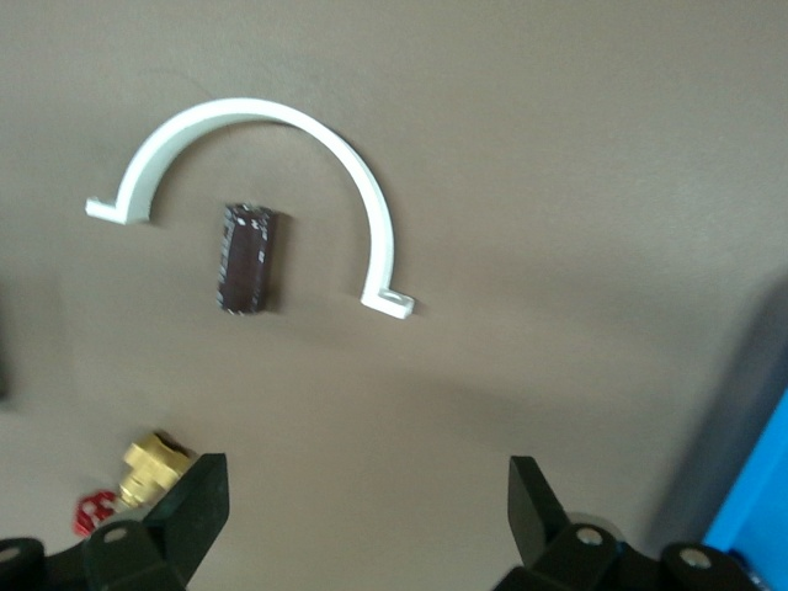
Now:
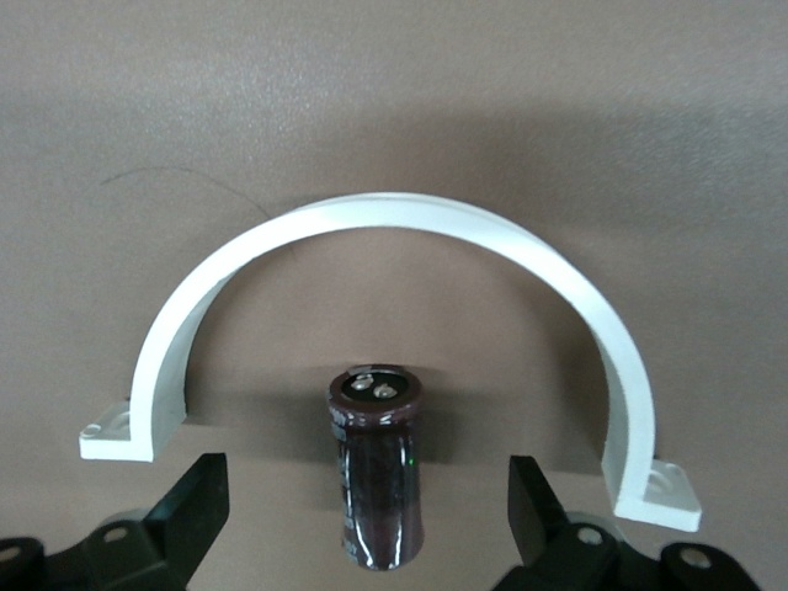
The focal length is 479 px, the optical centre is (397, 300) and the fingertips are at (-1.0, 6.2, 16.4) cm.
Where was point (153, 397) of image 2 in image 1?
[134, 187]
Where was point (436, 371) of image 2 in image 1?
[290, 215]
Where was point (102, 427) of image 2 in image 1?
[100, 199]
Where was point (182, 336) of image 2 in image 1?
[159, 158]
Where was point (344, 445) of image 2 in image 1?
[228, 231]
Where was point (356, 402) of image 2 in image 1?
[240, 209]
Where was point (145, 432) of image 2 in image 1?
[125, 206]
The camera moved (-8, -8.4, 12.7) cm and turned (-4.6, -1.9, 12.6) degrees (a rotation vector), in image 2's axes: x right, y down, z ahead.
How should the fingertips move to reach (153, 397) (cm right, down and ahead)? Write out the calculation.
Same point in image 1: (134, 187)
Lens distortion: small
With the camera's turn undone = (134, 187) rotated by (4.6, 1.9, -12.6) degrees = (128, 207)
Disparity in y = 207 − 397 = -190 px
Pixels from centre = 207 − 300 = -93 px
Depth = (focal length × move down − pixels from centre × move ahead) ÷ disparity = (479 × (-8.4) − (-93) × 12.7) ÷ (-190) = (-4023.6 − (-1181.1)) ÷ (-190) = -2842.5 ÷ (-190) = 15.0 cm
Right of the camera = (x − centre x) × depth ÷ focal length = (153 − 397) × 15.0 ÷ 479 = -7.6 cm
Down from the camera = (y − centre y) × depth ÷ focal length = (397 − 300) × 15.0 ÷ 479 = 3.0 cm
Offset = (right, down, depth) − fingertips = (-7.6, 3.0, 15.0) − (-1.0, 6.2, 16.4) = (-6.6, -3.2, -1.4) cm
If I closed now, would that point be between the fingertips? no
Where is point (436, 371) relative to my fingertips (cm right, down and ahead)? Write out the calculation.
Same point in image 1: (290, 215)
Lens distortion: small
With the camera's turn undone = (290, 215) rotated by (4.6, 1.9, -12.6) degrees = (285, 200)
Disparity in y = 200 − 371 = -171 px
Pixels from centre = 200 − 300 = -100 px
Depth = (focal length × move down − pixels from centre × move ahead) ÷ disparity = (479 × (-8.4) − (-100) × 12.7) ÷ (-171) = (-4023.6 − (-1270)) ÷ (-171) = -2753.6 ÷ (-171) = 16.1 cm
Right of the camera = (x − centre x) × depth ÷ focal length = (436 − 397) × 16.1 ÷ 479 = 1.3 cm
Down from the camera = (y − centre y) × depth ÷ focal length = (371 − 300) × 16.1 ÷ 479 = 2.4 cm
Offset = (right, down, depth) − fingertips = (1.3, 2.4, 16.1) − (-1.0, 6.2, 16.4) = (2.3, -3.8, -0.3) cm
If I closed now, would that point be between the fingertips? no
